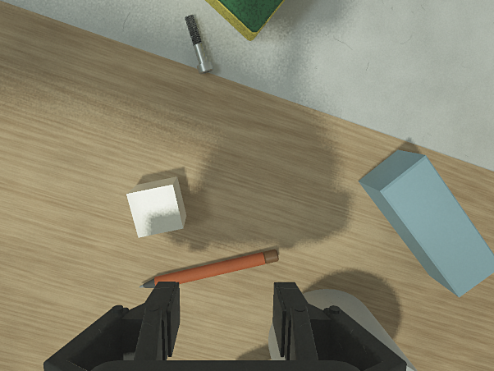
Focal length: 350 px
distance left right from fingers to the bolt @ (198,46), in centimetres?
Left by 1.7 centimetres.
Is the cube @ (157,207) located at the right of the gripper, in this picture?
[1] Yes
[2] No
[2]
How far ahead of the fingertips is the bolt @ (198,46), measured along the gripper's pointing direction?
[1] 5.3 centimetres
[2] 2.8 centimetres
[1]
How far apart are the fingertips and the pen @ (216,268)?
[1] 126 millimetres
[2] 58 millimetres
[2]
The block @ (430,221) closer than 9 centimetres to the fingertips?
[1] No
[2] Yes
[1]
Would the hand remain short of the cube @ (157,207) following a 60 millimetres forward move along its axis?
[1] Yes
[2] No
[2]
